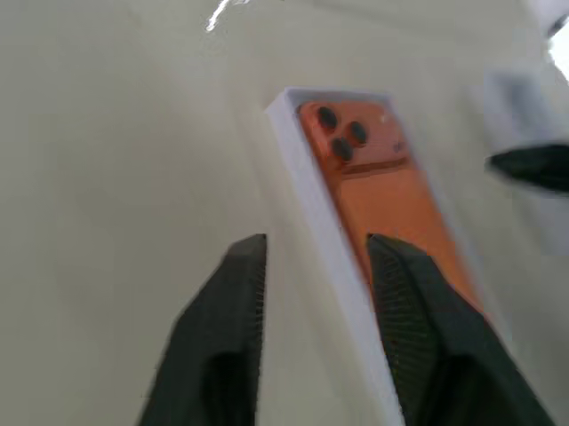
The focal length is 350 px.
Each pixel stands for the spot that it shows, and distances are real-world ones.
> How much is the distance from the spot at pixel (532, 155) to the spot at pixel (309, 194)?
That's roughly 15.7 centimeters.
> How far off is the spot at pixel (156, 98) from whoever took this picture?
About 17.0 centimeters.
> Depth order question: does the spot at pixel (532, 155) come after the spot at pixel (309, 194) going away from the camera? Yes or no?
yes
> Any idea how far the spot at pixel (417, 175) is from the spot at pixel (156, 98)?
About 16.0 centimeters.
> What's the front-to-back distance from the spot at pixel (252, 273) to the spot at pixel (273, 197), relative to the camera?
Just about 11.4 centimeters.
